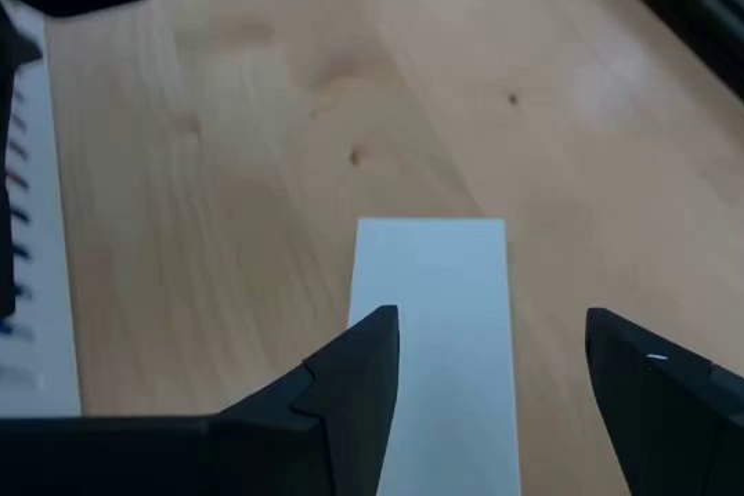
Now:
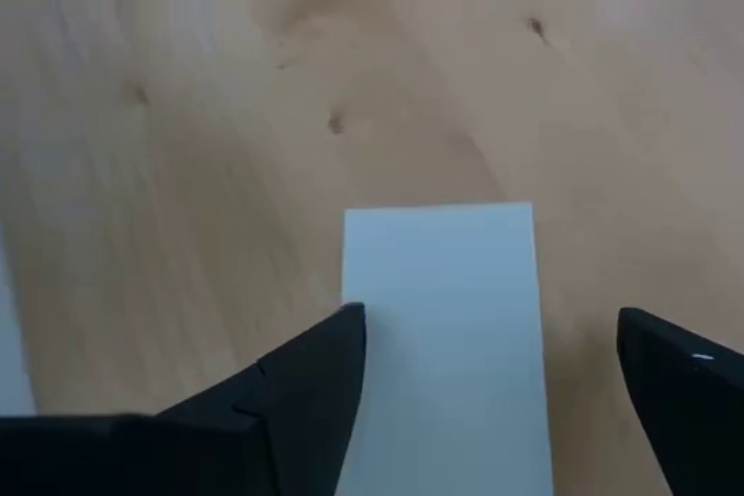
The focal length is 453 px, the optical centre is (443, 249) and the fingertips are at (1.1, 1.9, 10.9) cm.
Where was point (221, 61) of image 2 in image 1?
[265, 107]
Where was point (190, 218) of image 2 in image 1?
[228, 227]
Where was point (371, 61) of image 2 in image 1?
[385, 114]
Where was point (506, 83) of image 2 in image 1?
[489, 137]
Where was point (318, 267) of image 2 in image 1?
[333, 267]
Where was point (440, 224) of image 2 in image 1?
[433, 235]
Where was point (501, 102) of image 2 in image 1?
[484, 150]
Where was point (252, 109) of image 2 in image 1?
[287, 144]
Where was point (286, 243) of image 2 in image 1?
[307, 248]
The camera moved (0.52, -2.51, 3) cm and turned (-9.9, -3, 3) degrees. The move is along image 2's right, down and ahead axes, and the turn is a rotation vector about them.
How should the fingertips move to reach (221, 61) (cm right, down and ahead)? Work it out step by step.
Same point in image 1: (265, 107)
Lens distortion: small
Corrected for the turn = (265, 107) rotated by (9.9, 3, -3) degrees = (271, 29)
Parallax in x = 271 − 221 = 50 px
Pixels from centre = 271 − 443 = -172 px
Depth = (focal length × move right − pixels from centre × move ahead) / parallax = (453 × 0.52 − (-172) × 3) / 50 = (235.56 − (-516)) / 50 = 751.56 / 50 = 15.0 cm
Right of the camera = (x − centre x) × depth / focal length = (221 − 443) × 15.0 / 453 = -7.4 cm
Down from the camera = (y − centre y) × depth / focal length = (61 − 249) × 15.0 / 453 = -6.2 cm
From the fingertips = (right, down, depth) − fingertips = (-7.4, -6.2, 15.0) − (1.1, 1.9, 10.9) = (-8.5, -8.1, 4.1) cm
Between the fingers? no
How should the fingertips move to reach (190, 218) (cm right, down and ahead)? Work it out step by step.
Same point in image 1: (228, 227)
Lens distortion: small
Corrected for the turn = (228, 227) rotated by (9.9, 3, -3) degrees = (249, 159)
Parallax in x = 249 − 190 = 59 px
Pixels from centre = 249 − 443 = -194 px
Depth = (focal length × move right − pixels from centre × move ahead) / parallax = (453 × 0.52 − (-194) × 3) / 59 = (235.56 − (-582)) / 59 = 817.56 / 59 = 13.9 cm
Right of the camera = (x − centre x) × depth / focal length = (190 − 443) × 13.9 / 453 = -7.8 cm
Down from the camera = (y − centre y) × depth / focal length = (218 − 249) × 13.9 / 453 = -1.0 cm
From the fingertips = (right, down, depth) − fingertips = (-7.8, -1.0, 13.9) − (1.1, 1.9, 10.9) = (-8.9, -2.9, 3.0) cm
Between the fingers? no
